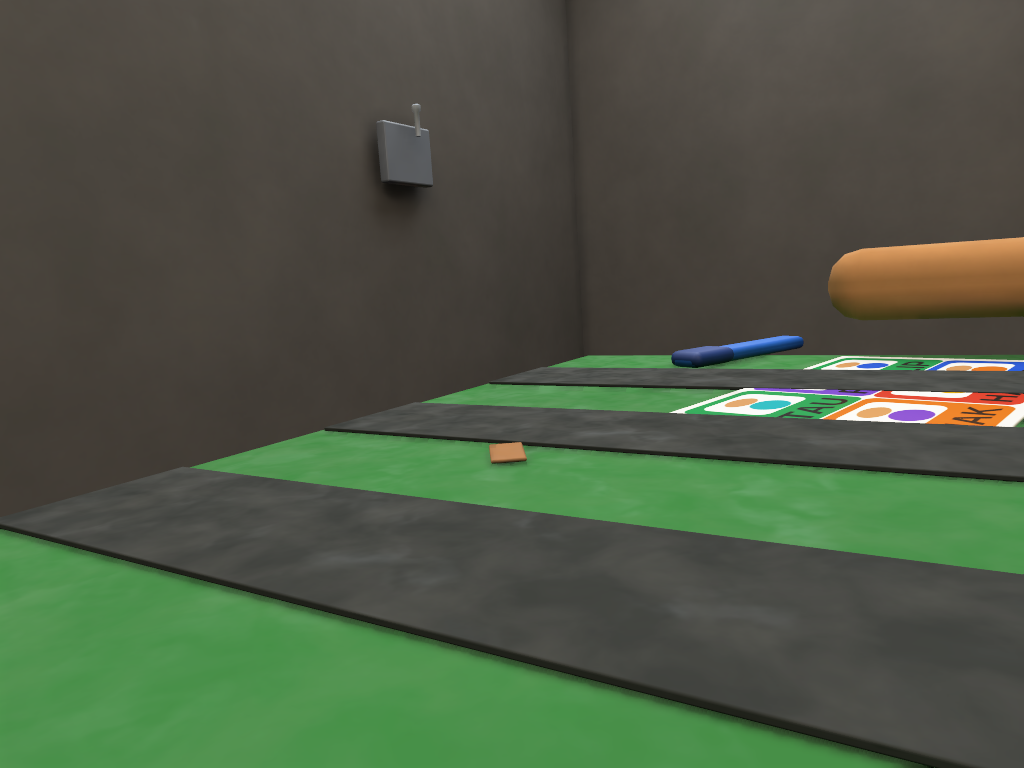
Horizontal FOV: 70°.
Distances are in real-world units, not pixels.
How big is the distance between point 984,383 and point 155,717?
27.59 inches

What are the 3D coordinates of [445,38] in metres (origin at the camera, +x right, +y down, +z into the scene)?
(-0.164, -0.853, 1.810)

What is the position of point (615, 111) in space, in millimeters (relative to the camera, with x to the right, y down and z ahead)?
(325, -856, 2304)

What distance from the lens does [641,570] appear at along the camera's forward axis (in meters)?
0.301

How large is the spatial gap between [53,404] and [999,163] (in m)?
2.091

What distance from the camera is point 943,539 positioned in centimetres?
32.3

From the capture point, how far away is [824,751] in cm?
18.9

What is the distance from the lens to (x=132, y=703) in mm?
234

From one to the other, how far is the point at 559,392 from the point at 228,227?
792 millimetres

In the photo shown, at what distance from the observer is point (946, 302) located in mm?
852

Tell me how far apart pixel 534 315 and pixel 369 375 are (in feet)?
2.417

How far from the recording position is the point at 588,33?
2.310 metres

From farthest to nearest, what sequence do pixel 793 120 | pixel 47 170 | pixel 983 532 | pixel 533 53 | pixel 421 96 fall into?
1. pixel 533 53
2. pixel 793 120
3. pixel 421 96
4. pixel 47 170
5. pixel 983 532

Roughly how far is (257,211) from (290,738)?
1.273 meters

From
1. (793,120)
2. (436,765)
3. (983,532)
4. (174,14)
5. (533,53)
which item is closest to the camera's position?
(436,765)

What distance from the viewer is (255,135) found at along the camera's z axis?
133.6cm

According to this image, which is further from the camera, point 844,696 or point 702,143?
point 702,143

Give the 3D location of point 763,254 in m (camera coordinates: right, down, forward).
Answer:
(0.733, -0.378, 2.137)

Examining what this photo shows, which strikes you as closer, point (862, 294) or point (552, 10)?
point (862, 294)

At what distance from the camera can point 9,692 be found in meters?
0.246

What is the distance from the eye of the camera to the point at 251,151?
4.361ft

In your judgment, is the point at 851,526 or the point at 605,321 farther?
the point at 605,321

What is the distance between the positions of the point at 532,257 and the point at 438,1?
2.383 feet
